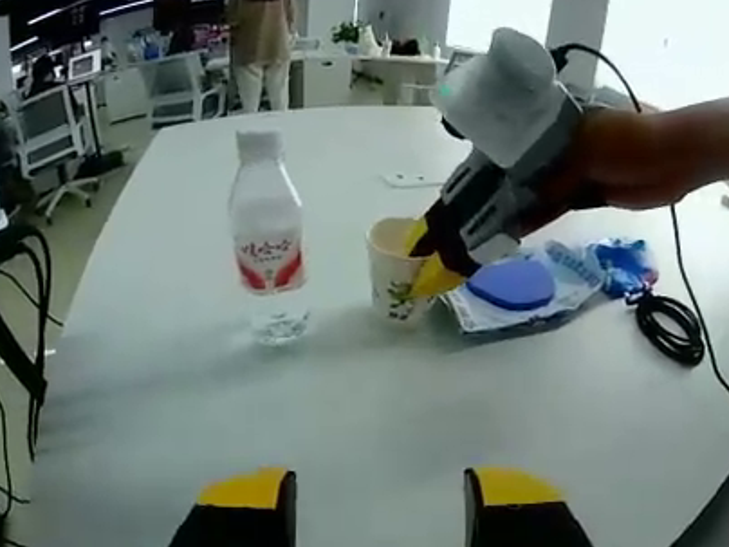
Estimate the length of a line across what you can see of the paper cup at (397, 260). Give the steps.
Real size ~ 9.2 cm
Opposite edges: (394, 220), (404, 326)
Apparent size = sqrt((404 - 394)**2 + (326 - 220)**2) = 106 px
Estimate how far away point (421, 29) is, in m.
4.166
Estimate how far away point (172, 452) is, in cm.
22.5
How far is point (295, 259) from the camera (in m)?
0.261
